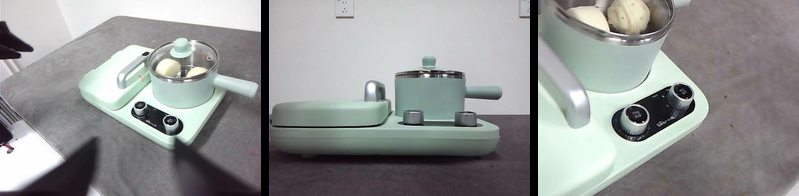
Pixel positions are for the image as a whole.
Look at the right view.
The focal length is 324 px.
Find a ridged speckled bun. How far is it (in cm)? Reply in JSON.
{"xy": [627, 13], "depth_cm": 41.0}
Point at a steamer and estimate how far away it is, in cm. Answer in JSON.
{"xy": [601, 56], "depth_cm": 36.1}
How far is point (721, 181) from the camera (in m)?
0.460
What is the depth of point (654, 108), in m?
0.417
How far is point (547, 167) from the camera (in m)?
0.300
